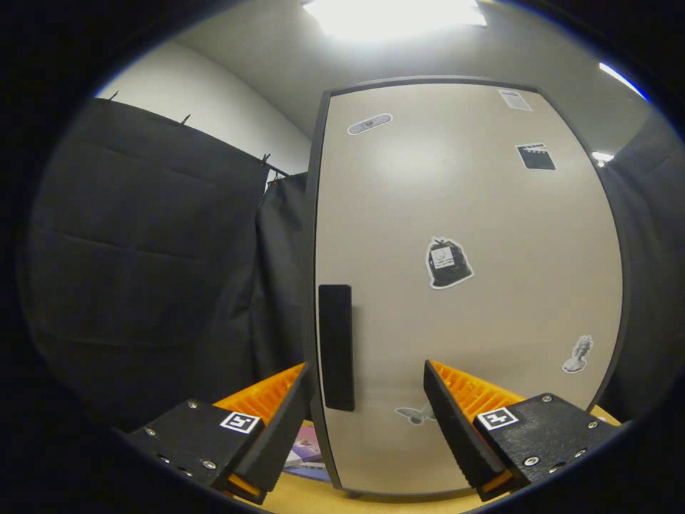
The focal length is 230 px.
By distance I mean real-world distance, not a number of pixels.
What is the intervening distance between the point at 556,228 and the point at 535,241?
0.114 ft

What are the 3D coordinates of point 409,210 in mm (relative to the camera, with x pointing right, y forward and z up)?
(65, 213, 52)

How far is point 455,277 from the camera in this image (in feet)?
0.62

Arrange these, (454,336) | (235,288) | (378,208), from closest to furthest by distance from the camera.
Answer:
(454,336), (378,208), (235,288)

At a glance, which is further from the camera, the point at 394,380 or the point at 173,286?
the point at 173,286

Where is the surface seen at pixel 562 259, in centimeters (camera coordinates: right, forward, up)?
(21.2, 14.5, -0.1)

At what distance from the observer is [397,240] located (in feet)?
0.70

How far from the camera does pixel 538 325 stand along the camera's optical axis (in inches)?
5.75

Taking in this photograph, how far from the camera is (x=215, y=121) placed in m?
1.50

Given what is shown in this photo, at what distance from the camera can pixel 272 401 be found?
9.8cm

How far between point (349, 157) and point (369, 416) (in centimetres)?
33.4

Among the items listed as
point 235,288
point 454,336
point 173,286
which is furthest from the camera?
point 235,288

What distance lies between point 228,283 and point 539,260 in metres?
1.25

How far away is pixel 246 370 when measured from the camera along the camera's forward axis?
98.0 cm

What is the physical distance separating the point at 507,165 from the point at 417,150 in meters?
0.10

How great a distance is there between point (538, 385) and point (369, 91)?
0.49 metres

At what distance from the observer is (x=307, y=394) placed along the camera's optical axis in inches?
5.09

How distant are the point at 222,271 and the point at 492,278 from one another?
1.22 meters

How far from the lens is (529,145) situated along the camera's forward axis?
16.9cm

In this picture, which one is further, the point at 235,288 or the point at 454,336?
the point at 235,288

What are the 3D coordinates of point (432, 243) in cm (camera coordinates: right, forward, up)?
(8.3, 20.0, 1.4)

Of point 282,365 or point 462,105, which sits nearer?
point 462,105

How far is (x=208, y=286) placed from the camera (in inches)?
39.72
